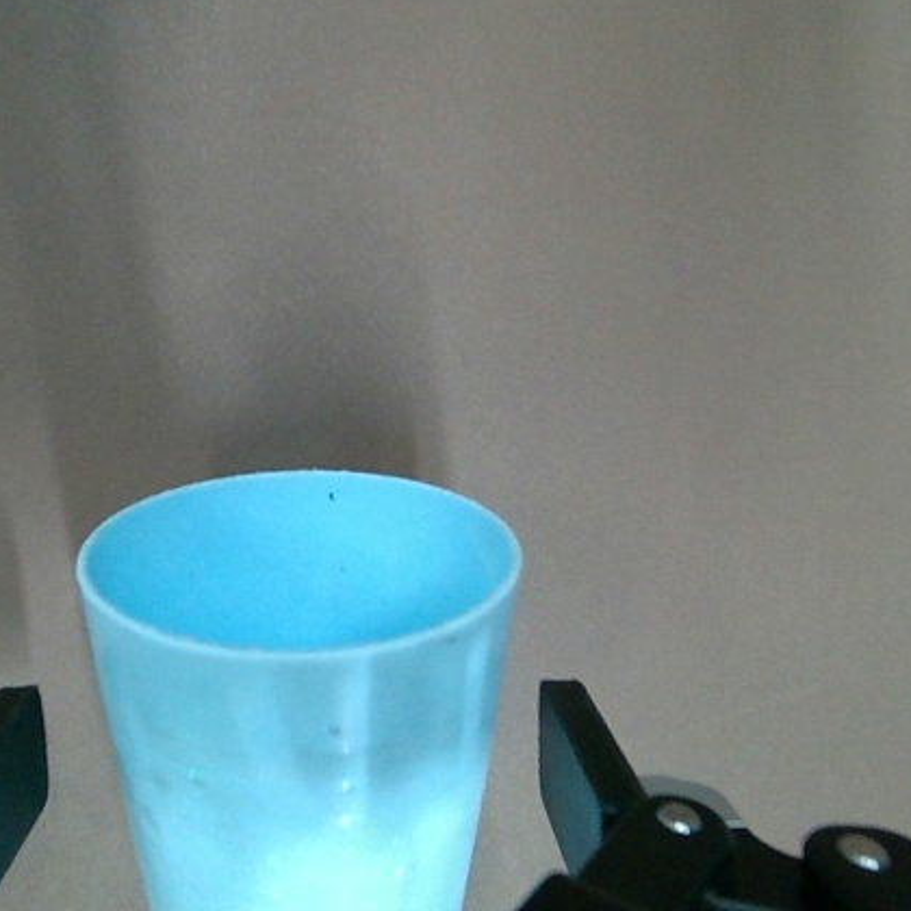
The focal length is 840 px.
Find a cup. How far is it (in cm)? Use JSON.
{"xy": [296, 627], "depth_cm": 17.3}
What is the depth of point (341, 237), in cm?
17.9
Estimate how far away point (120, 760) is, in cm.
14.1
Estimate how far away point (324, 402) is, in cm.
18.1
